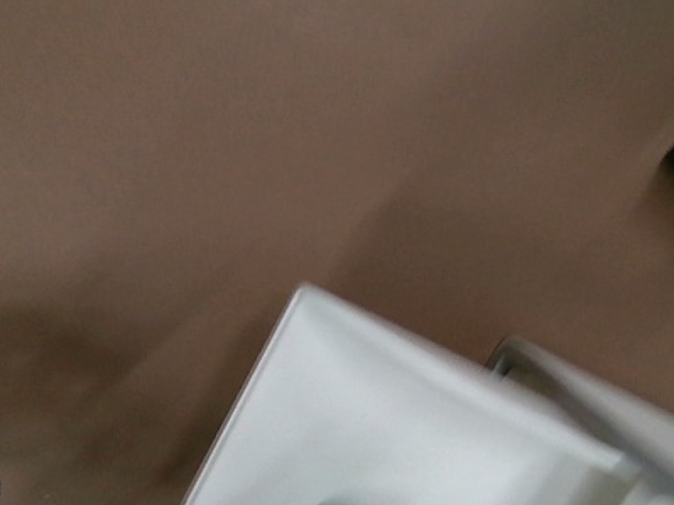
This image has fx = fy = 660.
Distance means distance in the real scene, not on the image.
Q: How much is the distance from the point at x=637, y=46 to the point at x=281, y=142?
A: 208 mm.
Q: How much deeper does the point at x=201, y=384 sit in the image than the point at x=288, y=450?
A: 84 mm.
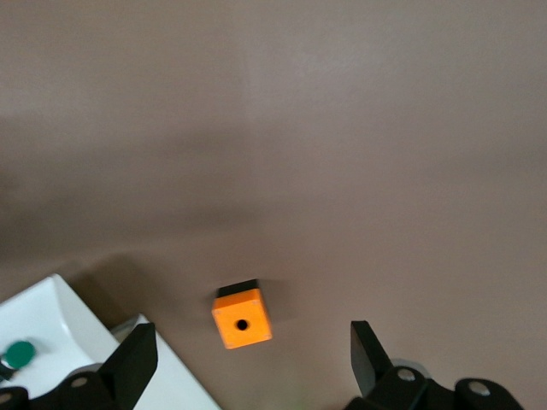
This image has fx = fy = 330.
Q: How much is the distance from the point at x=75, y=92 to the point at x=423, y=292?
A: 643 mm.
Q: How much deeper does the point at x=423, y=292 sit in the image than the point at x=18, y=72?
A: 135 mm.
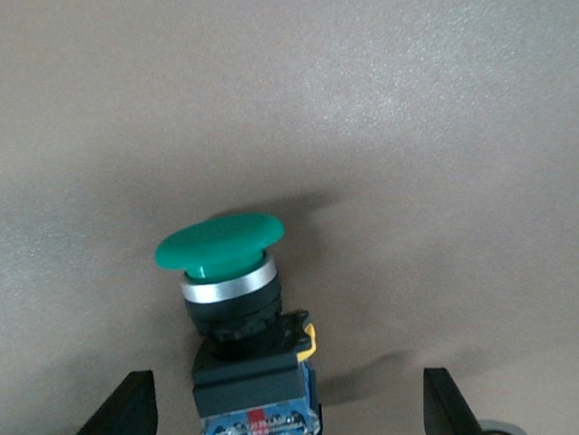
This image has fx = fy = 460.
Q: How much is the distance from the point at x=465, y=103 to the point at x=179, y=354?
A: 134 mm.
